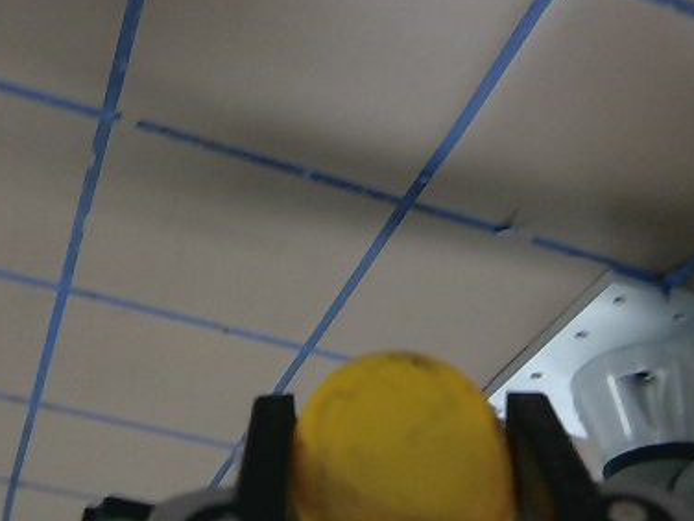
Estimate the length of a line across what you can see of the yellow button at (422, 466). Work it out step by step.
Physical size ~ 3.5 cm
Opposite edges: (292, 466), (510, 466)
Apparent size = 510 - 292 = 218 px
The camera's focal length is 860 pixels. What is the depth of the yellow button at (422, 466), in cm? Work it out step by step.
Depth = focal length * physical size / apparent size = 860 * 3.5 / 218 = 13.8 cm
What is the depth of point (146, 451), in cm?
102.9
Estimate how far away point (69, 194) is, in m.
0.69
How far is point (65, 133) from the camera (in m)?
0.64
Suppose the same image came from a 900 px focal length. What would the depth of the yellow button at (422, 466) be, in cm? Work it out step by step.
Depth = focal length * physical size / apparent size = 900 * 3.5 / 218 = 14.4 cm
